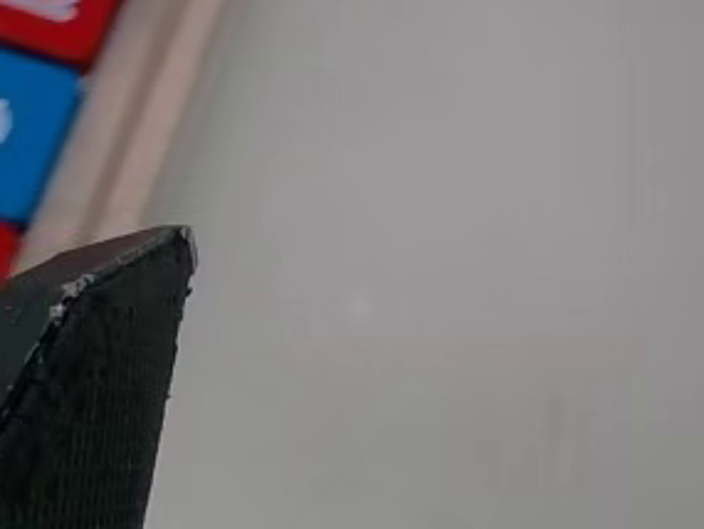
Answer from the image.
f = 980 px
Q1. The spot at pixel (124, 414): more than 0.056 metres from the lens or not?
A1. Yes.

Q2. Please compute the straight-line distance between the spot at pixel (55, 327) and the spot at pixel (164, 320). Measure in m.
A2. Close to 0.022 metres.

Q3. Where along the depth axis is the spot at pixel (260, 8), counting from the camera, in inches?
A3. Its depth is about 7.8 inches.

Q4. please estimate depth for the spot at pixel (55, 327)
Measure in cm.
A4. Maybe 7.4 centimetres.

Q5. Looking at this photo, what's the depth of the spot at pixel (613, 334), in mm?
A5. 188 millimetres.

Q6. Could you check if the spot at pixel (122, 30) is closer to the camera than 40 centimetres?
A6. Yes.

